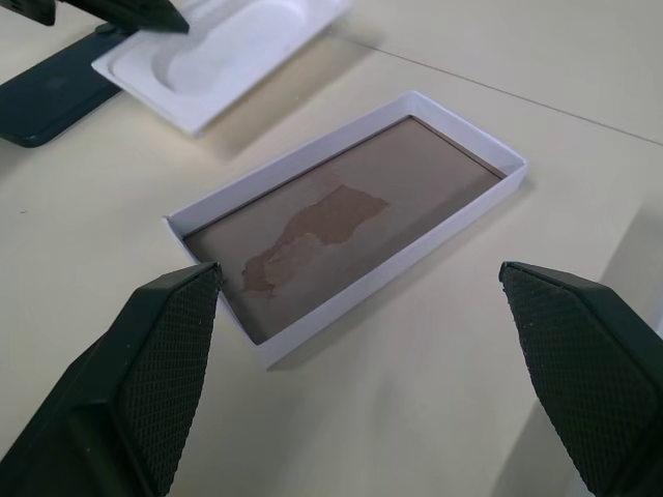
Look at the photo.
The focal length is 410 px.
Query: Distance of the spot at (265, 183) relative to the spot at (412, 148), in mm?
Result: Roughly 94 millimeters
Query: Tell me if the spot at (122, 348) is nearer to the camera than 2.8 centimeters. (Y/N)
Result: N
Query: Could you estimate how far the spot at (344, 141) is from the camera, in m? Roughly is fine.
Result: Roughly 0.25 meters
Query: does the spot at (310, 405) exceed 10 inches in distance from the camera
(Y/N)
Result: N
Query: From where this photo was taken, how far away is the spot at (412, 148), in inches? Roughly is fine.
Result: Roughly 10 inches
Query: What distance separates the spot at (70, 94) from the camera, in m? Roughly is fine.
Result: Roughly 0.30 meters
